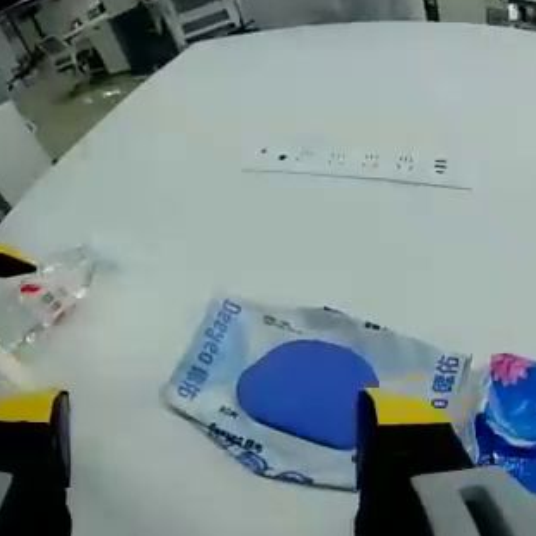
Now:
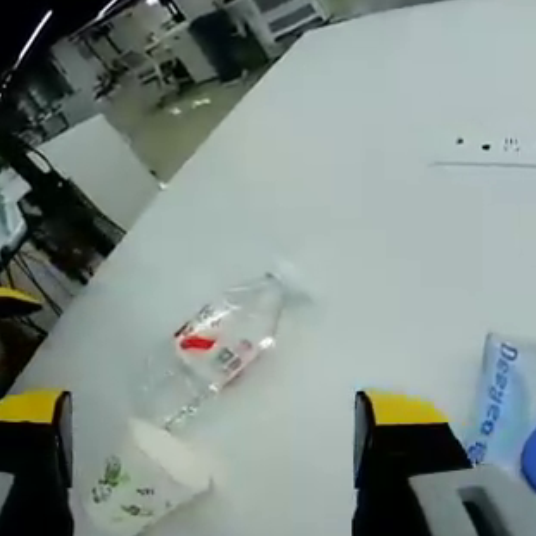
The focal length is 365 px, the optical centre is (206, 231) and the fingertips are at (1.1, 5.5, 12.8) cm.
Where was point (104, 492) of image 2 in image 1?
out of view
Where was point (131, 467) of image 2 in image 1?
out of view
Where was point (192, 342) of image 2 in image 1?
[28, 287]
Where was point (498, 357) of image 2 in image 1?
[220, 309]
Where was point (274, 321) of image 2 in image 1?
[88, 278]
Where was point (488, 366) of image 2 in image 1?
[210, 314]
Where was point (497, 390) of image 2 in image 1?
[215, 332]
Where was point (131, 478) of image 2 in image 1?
out of view
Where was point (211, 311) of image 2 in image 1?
[42, 266]
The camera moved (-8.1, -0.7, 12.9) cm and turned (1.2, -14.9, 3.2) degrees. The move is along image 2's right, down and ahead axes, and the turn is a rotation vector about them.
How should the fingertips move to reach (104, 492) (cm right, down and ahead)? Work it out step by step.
In image 1: out of view, so can't triangulate
Depth ≈ 20.5 cm
Right of the camera ≈ -7.3 cm
Down from the camera ≈ 18.8 cm
From the fingertips = (right, down, depth) - fingertips = (-7.3, 18.8, 20.5) - (1.1, 5.5, 12.8) = (-8.4, 13.3, 7.7) cm
If I closed now, would that point be between the fingertips? no
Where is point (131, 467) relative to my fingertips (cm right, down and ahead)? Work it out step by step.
In image 1: out of view, so can't triangulate
Depth ≈ 20.7 cm
Right of the camera ≈ -5.1 cm
Down from the camera ≈ 16.2 cm
From the fingertips = (right, down, depth) - fingertips = (-5.1, 16.2, 20.7) - (1.1, 5.5, 12.8) = (-6.2, 10.7, 7.9) cm
If I closed now, would that point be between the fingertips? no
